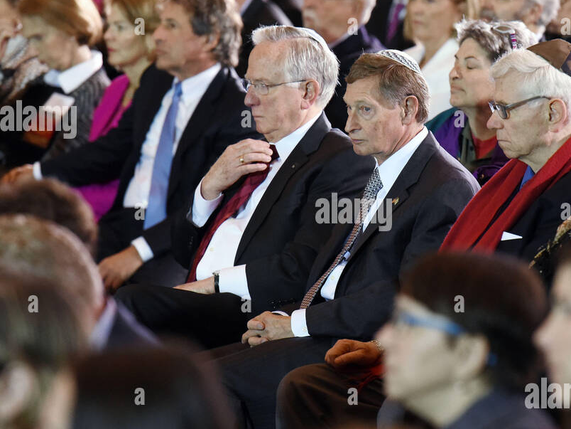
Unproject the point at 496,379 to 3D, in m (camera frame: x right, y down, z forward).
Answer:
(0.35, 0.27, 3.91)

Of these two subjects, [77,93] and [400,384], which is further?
[77,93]

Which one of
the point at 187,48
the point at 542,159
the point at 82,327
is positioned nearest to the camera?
the point at 82,327

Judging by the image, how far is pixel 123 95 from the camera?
9.84 m

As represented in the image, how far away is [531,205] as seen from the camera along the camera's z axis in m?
6.25

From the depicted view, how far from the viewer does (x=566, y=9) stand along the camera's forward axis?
10.4 meters

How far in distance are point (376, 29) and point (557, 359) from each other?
9.20m

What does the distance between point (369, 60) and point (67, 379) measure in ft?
12.7

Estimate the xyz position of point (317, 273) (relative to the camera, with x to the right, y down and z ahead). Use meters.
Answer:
(0.09, 0.17, 6.90)

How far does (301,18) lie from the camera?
41.9 feet

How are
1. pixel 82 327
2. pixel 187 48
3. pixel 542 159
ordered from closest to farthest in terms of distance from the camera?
pixel 82 327 → pixel 542 159 → pixel 187 48

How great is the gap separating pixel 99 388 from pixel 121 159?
6.60m

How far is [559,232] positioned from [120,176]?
3.76 meters

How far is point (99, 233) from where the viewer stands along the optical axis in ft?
29.8

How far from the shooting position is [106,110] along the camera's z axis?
32.1 ft

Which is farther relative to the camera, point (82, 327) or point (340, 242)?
point (340, 242)

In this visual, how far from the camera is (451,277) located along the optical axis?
391 cm

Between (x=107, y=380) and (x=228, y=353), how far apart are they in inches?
158

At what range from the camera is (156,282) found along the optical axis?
26.7 ft

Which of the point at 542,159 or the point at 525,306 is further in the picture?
the point at 542,159

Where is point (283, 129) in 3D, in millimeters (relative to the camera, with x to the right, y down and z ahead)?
(-8, -264, 7511)

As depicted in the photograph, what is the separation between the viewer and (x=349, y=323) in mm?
6342

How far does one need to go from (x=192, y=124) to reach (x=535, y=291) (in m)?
4.78
